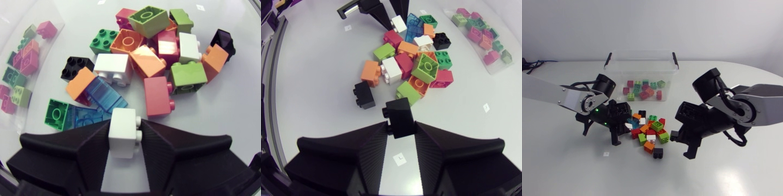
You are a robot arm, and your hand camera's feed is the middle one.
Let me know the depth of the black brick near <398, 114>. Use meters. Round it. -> 0.10 m
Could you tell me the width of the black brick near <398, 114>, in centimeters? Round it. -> 2 cm
